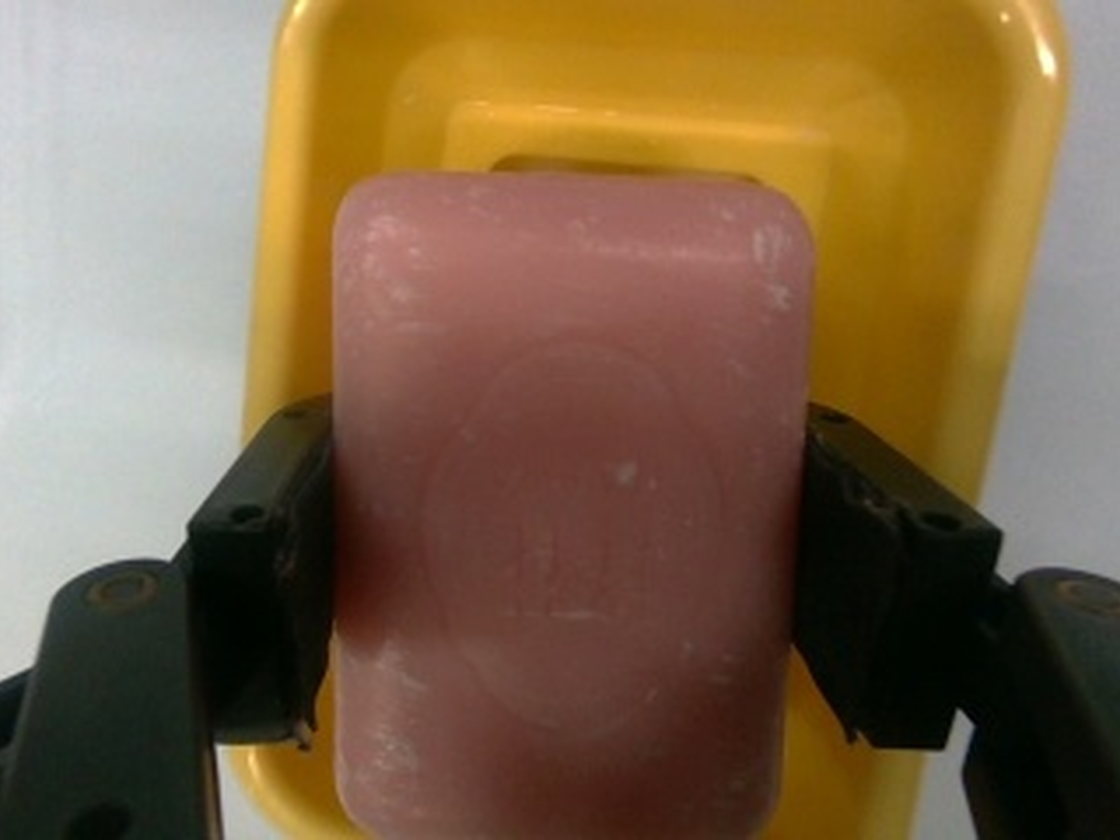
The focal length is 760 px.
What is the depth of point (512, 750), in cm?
7.6
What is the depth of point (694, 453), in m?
0.070
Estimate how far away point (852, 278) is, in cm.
11.0
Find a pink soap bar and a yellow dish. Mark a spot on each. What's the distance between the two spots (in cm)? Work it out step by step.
Pink soap bar: at (575, 306), depth ≈ 6.9 cm
Yellow dish: at (883, 106), depth ≈ 10.1 cm
Difference in the image plane ≈ 5.5 cm
Depth difference = 10.1 - 6.9 = 3.2 cm
Straight-line distance = sqrt(difference in the image plane^2 + depth difference^2) = sqrt(5.5^2 + 3.2^2) = 6.4 cm
